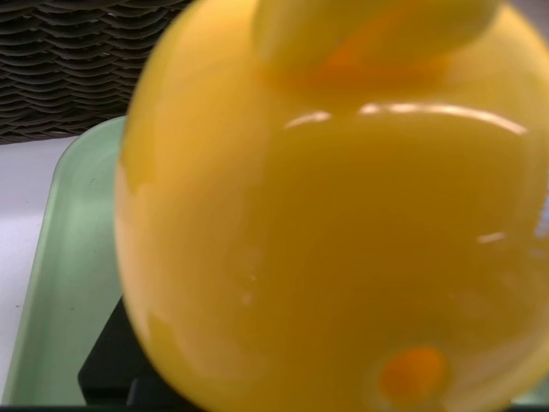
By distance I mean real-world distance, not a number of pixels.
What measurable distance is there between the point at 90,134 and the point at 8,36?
5.3cm

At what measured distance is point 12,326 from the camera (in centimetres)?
12.8

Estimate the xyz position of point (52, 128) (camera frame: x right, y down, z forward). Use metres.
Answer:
(-0.112, -0.039, 0.177)

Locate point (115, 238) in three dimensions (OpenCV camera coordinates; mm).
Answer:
(-67, 14, 150)

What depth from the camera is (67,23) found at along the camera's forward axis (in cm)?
12.2

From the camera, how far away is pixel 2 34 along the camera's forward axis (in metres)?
0.118

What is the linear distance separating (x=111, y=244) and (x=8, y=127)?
0.285 feet

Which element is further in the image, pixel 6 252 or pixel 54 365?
pixel 6 252

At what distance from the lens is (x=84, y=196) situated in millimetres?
159

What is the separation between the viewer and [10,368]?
112 mm

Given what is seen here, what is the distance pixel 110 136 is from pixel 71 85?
0.092ft

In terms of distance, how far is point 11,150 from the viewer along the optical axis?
177 millimetres

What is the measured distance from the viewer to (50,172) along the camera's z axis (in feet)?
0.562

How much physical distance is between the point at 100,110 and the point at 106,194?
0.044m

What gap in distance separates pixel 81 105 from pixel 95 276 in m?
0.083

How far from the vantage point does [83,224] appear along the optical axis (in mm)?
152

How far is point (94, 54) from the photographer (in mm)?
137

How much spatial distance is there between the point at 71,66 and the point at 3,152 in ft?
0.241

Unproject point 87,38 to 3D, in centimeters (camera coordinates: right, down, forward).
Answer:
(-6.9, -6.2, 13.0)
